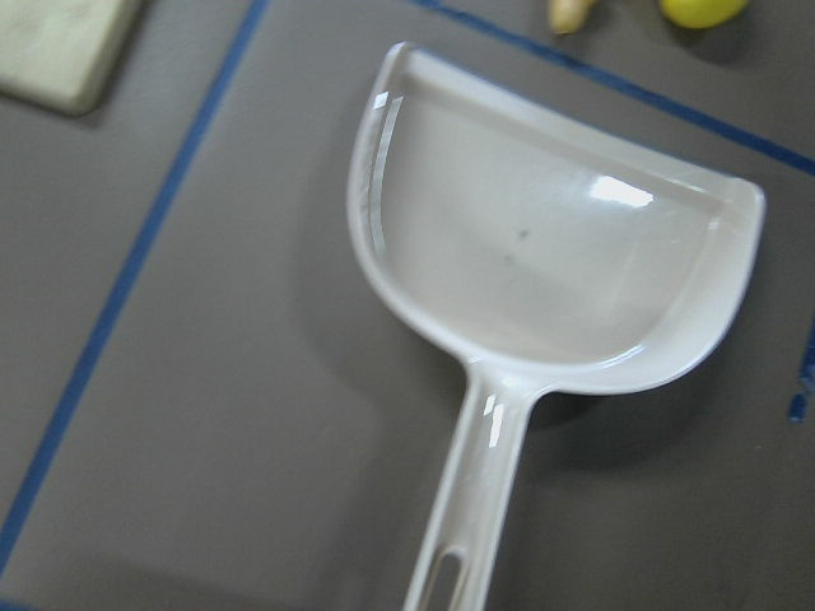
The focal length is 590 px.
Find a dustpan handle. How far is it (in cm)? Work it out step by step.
Position in the image: (462, 537)
Endpoints: (438, 489), (505, 508)
Size in the image = √((505 − 438)² + (508 − 489)²) = 70 px
Physical size ≈ 3.5 cm
Depth = focal length × physical size ÷ size in the image = 590 × 3.5 ÷ 70 = 29.5 cm
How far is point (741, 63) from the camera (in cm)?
38.0
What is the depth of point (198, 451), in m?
0.321
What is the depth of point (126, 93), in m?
0.342
